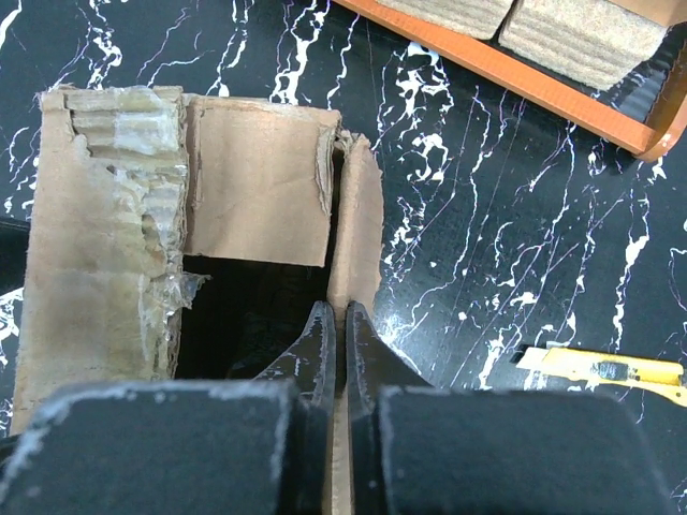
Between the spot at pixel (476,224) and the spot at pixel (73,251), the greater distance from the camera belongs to the spot at pixel (476,224).
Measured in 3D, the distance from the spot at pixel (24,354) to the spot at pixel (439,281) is 0.281m.
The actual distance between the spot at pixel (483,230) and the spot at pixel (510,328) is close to 0.084m.
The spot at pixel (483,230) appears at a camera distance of 0.350m.
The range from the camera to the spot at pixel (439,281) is 0.348m.
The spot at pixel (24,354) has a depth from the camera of 0.130m.
